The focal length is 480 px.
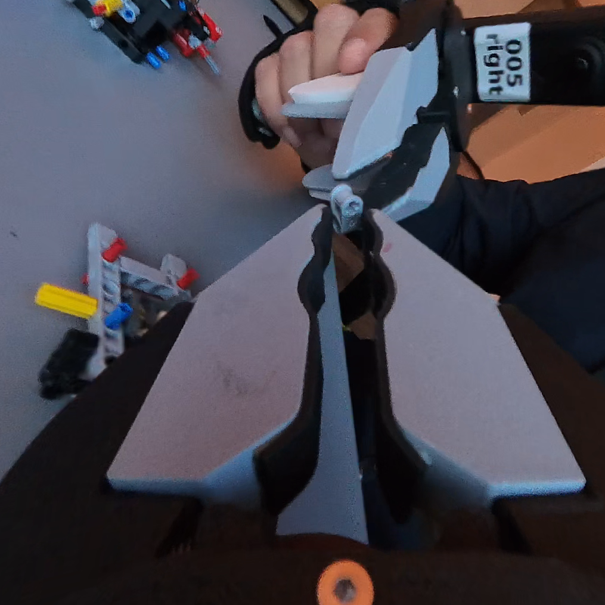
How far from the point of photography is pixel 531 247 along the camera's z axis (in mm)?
384

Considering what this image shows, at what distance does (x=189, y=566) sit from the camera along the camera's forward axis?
56 mm

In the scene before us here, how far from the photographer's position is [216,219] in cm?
27.5

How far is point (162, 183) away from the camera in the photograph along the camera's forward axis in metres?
0.25

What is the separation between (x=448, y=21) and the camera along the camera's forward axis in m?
0.20

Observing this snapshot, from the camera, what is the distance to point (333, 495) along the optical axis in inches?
9.65

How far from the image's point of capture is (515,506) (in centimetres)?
6.2

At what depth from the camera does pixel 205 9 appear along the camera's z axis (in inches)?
15.80
